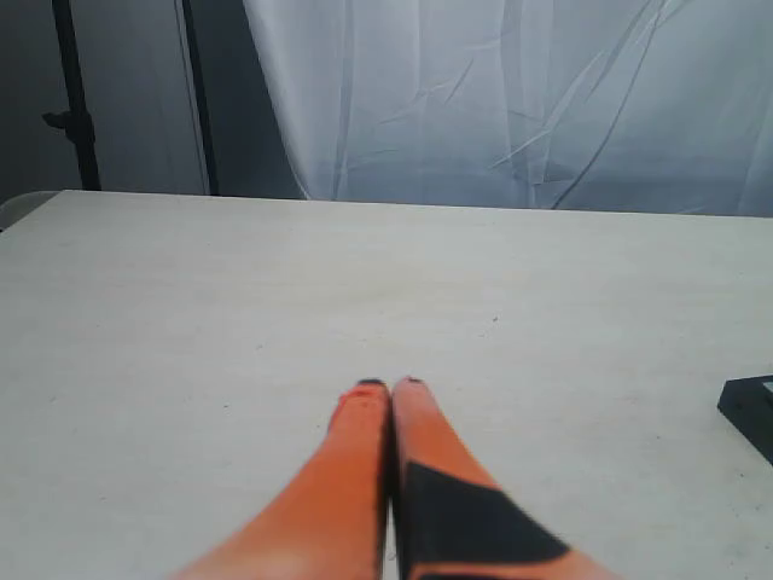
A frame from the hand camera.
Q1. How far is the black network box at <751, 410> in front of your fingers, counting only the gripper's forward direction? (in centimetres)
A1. It's 22.0 cm.

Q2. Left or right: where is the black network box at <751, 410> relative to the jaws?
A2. Should be right.

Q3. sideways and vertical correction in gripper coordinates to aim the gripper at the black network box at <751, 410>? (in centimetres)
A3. Move the gripper 22.9 cm to the right and 14.7 cm down.

